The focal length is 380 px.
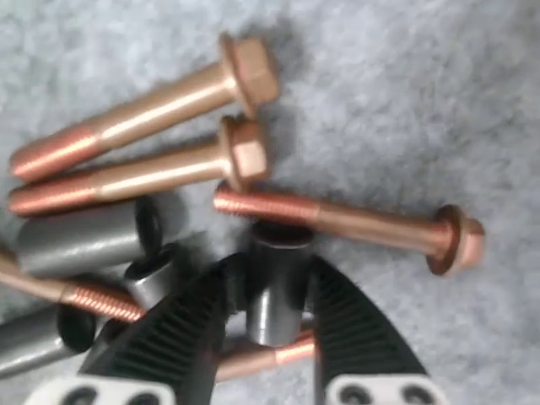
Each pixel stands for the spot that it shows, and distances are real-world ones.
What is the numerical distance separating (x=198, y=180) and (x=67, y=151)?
0.110 ft

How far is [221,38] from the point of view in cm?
8.3

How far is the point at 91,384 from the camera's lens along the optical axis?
73 mm

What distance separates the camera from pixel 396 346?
86 mm

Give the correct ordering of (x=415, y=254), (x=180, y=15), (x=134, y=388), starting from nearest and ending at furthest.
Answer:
(x=134, y=388) < (x=180, y=15) < (x=415, y=254)

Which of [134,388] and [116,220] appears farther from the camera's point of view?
[116,220]

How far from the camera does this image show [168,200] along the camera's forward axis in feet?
0.368

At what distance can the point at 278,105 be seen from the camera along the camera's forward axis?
0.102 m

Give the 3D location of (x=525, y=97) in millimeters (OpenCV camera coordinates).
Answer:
(66, -28, 101)

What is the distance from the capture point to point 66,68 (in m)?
0.098

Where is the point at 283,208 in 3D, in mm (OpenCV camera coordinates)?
(2, 2, 104)

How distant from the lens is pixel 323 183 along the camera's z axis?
110 mm

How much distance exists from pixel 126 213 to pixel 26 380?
0.093 meters

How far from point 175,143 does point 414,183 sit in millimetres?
69

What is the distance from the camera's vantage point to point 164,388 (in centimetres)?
7.4

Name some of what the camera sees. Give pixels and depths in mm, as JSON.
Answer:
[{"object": "dark sleeve", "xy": [278, 270], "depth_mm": 99}, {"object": "copper bolt", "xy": [270, 355], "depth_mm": 124}]
